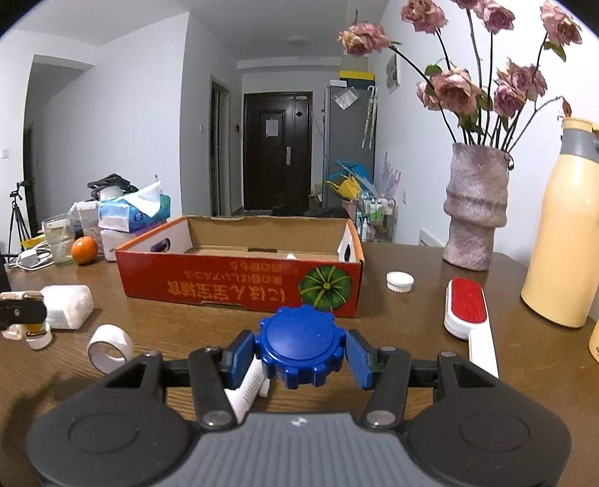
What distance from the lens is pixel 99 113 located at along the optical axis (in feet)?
7.195

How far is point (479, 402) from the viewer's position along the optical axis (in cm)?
5.4

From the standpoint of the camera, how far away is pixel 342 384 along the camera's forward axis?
22.5cm

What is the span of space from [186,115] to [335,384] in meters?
3.042

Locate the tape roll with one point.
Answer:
[109,347]

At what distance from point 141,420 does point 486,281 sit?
1.747 ft

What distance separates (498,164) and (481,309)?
11.50 inches

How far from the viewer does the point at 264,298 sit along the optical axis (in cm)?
32.4

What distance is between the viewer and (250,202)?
4770 millimetres

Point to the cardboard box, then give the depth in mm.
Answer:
[240, 285], 320 mm

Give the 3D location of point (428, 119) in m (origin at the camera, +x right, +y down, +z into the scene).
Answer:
(0.709, -0.834, 1.263)

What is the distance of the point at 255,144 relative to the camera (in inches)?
172.78

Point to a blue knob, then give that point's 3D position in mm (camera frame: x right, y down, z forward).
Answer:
(301, 347), at (1, 38, 136)

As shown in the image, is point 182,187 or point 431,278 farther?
point 182,187

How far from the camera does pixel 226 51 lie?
308.0cm

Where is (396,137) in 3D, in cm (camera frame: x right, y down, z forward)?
(75.7, -104.9, 193.6)

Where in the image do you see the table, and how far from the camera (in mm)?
(412, 311), 339 mm

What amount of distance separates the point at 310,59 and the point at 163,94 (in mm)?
2631

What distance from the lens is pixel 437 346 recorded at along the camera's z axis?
269mm

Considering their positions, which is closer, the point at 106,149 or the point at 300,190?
the point at 106,149

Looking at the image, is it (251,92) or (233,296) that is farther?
(251,92)
